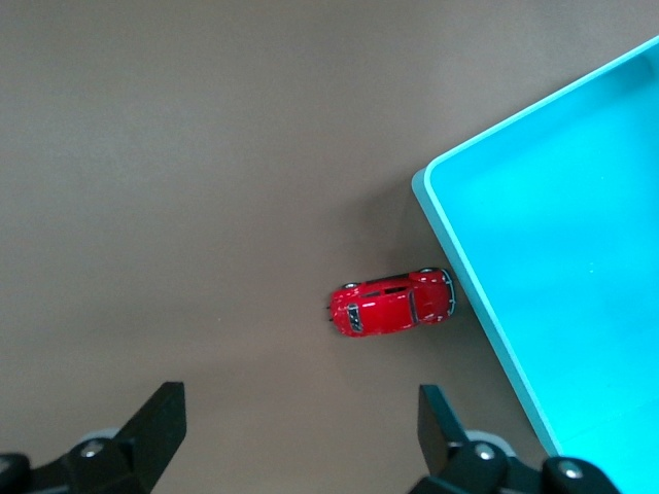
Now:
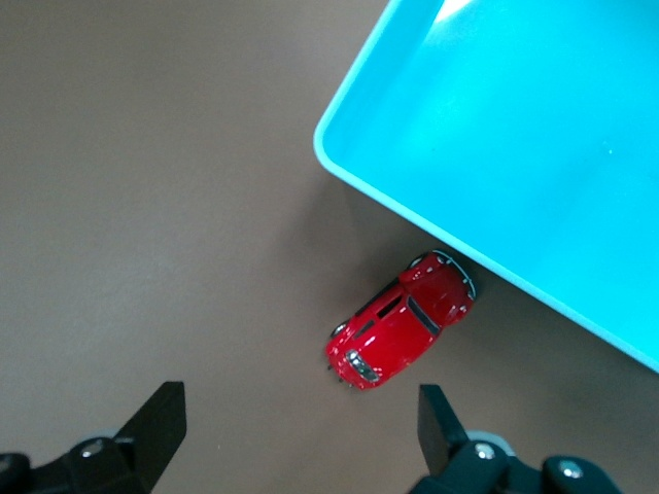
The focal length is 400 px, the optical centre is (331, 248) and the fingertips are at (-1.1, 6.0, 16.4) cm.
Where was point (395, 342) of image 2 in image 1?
[384, 314]
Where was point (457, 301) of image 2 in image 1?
[438, 311]
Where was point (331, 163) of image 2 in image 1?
[429, 184]
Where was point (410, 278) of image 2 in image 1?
[416, 279]
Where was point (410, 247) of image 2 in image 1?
[427, 258]
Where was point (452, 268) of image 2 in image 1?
[447, 288]
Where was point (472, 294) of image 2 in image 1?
[450, 312]
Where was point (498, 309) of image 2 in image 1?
[459, 330]
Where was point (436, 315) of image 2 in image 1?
[420, 312]
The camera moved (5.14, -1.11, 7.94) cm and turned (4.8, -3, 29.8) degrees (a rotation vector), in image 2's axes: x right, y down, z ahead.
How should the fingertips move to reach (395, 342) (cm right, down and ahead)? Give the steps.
In image 1: (384, 314)
Lens distortion: small
With the camera's turn undone = (384, 314) rotated by (-4.8, 3, -29.8) degrees = (441, 307)
Parallax in x = 441 - 395 = 46 px
Pixels from centre = 441 - 331 = 110 px
Depth = (focal length * move right - pixels from centre * move ahead) / parallax = (400 * 5.14 - 110 * 7.94) / 46 = (2056 - 873.4) / 46 = 1182.6 / 46 = 25.7 cm
Right of the camera = (x - centre x) * depth / focal length = (395 - 331) * 25.7 / 400 = 4.1 cm
Down from the camera = (y - centre y) * depth / focal length = (342 - 248) * 25.7 / 400 = 6.0 cm
Offset = (right, down, depth) - fingertips = (4.1, 6.0, 25.7) - (-1.1, 6.0, 16.4) = (5.2, 0.0, 9.3) cm
Between the fingers? no
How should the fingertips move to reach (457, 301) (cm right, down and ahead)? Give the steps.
In image 1: (438, 311)
Lens distortion: small
With the camera's turn undone = (438, 311) rotated by (-4.8, 3, -29.8) degrees = (488, 277)
Parallax in x = 488 - 457 = 31 px
Pixels from centre = 488 - 331 = 157 px
Depth = (focal length * move right - pixels from centre * move ahead) / parallax = (400 * 5.14 - 157 * 7.94) / 31 = (2056 - 1246.58) / 31 = 809.42 / 31 = 26.1 cm
Right of the camera = (x - centre x) * depth / focal length = (457 - 331) * 26.1 / 400 = 8.2 cm
Down from the camera = (y - centre y) * depth / focal length = (301 - 248) * 26.1 / 400 = 3.5 cm
Offset = (right, down, depth) - fingertips = (8.2, 3.5, 26.1) - (-1.1, 6.0, 16.4) = (9.3, -2.5, 9.7) cm
Between the fingers? no
